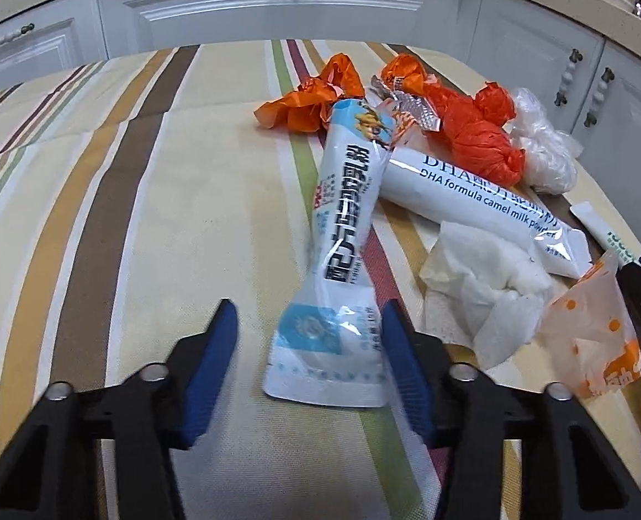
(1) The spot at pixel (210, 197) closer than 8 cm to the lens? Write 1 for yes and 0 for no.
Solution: 0
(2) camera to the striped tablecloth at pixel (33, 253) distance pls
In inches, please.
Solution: 5.6 in
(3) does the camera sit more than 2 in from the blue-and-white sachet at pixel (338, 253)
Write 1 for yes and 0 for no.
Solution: 1
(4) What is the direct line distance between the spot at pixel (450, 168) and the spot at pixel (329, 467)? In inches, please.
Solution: 5.6 in
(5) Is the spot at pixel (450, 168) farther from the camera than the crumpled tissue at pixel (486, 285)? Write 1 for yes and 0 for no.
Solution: 1
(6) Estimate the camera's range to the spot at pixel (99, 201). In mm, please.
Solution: 170 mm
